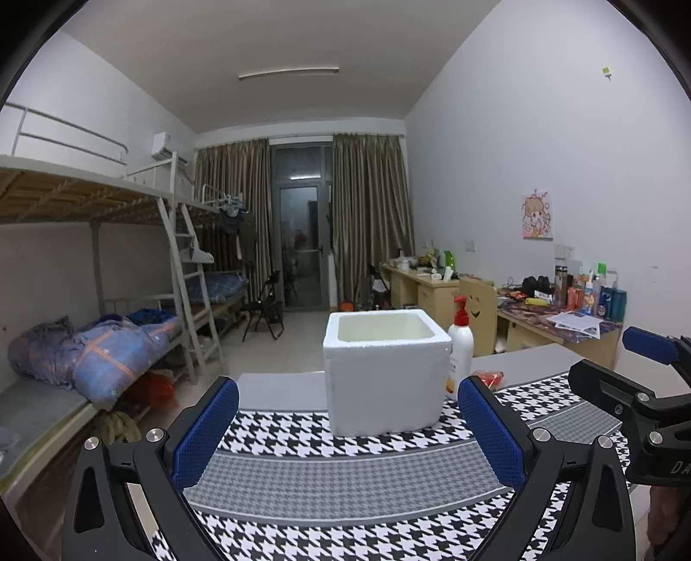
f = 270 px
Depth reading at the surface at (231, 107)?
2736 mm.
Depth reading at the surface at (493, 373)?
492 mm.
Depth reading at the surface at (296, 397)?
501 mm.
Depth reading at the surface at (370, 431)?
380 mm.
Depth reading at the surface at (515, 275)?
1678 mm.
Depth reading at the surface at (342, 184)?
3669 mm.
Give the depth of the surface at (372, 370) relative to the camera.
352 mm.
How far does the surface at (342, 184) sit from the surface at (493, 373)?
3706 mm.
